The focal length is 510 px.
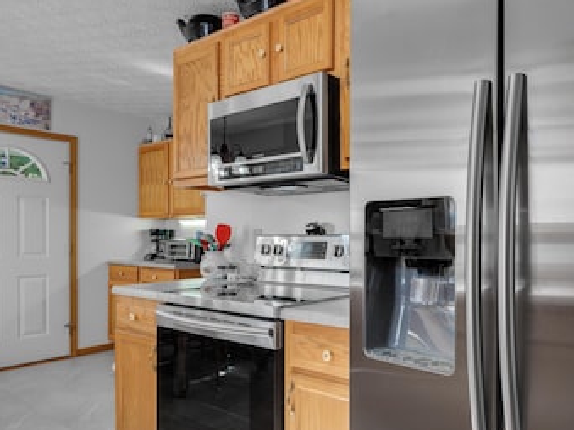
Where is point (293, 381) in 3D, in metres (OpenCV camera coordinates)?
(0.03, 0.55, 1.65)

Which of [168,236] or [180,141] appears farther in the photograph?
[168,236]

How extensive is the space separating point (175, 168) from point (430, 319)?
6.72ft

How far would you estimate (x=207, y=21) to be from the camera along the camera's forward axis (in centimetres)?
285

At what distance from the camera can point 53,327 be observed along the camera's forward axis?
4939mm

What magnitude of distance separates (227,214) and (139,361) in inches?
36.3

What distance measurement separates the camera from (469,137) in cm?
99

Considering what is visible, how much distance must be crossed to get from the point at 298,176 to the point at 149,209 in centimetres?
355

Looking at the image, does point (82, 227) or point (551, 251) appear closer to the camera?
point (551, 251)

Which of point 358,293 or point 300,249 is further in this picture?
point 300,249

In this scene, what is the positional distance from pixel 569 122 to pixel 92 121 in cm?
500

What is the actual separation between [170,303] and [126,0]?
1703mm

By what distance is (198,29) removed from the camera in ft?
9.38

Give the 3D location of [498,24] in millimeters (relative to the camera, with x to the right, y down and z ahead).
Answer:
(428, -386, 989)

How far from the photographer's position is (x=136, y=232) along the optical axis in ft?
18.4

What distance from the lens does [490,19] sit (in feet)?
3.30

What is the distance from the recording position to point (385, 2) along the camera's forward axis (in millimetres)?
1256

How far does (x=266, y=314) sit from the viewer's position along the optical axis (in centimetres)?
173

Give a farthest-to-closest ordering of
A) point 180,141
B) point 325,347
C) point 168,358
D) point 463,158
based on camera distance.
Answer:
point 180,141
point 168,358
point 325,347
point 463,158

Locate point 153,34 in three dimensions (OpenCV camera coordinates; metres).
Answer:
(-0.79, -1.10, 3.39)

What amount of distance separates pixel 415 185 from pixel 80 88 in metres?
4.12

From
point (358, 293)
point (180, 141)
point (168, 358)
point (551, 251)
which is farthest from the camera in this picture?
point (180, 141)

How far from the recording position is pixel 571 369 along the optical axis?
2.74ft
